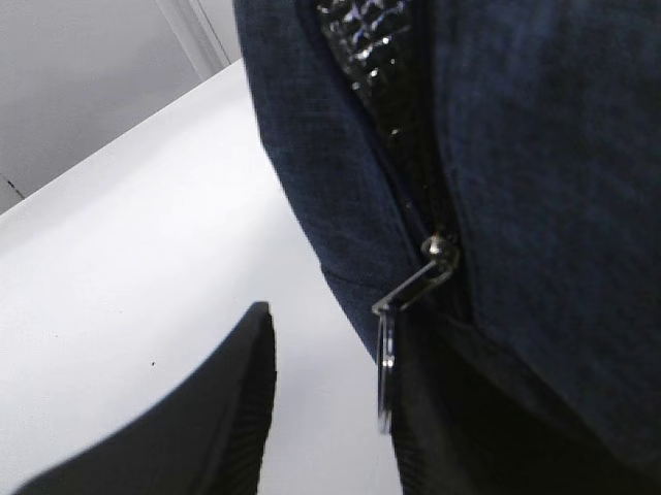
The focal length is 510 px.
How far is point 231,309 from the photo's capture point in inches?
11.62

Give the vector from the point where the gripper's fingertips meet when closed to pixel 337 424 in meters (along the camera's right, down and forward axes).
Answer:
(0.003, 0.056, 0.090)

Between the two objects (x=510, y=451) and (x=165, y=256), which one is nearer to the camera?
(x=510, y=451)

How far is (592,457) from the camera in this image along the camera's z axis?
6.3 cm

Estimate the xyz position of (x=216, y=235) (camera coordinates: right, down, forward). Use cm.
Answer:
(-8.5, 0.5, 37.0)

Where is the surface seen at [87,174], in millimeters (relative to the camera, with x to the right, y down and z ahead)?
(-297, -66, 617)

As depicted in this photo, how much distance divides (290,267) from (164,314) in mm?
87

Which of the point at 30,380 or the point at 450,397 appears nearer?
the point at 450,397

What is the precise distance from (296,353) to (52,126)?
0.91 metres

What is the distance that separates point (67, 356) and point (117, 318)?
36 mm

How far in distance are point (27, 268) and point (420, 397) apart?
1.550 feet

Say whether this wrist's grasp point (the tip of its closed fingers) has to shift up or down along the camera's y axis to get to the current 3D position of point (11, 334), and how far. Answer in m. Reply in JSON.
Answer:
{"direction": "down", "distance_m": 0.052}

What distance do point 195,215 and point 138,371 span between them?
15.4cm

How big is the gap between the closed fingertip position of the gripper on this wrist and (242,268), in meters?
0.21

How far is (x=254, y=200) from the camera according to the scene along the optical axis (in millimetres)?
389

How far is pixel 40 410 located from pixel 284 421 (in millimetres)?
165

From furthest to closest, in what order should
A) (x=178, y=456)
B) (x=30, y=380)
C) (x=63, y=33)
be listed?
(x=63, y=33)
(x=30, y=380)
(x=178, y=456)

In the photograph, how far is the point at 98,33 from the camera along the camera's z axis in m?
0.92

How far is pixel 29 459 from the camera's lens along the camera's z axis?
267 millimetres

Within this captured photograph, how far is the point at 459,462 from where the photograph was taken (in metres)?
0.06

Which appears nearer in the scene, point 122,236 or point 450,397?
point 450,397

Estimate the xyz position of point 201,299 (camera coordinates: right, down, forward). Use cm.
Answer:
(-8.1, 4.4, 31.6)

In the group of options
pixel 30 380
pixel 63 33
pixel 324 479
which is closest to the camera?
pixel 324 479

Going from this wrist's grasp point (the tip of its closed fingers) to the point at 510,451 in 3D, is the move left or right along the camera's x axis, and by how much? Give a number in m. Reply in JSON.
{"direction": "right", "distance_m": 0.023}

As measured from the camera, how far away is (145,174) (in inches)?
20.96

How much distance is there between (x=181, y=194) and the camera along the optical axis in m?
0.45

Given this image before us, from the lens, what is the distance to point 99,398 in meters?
0.28
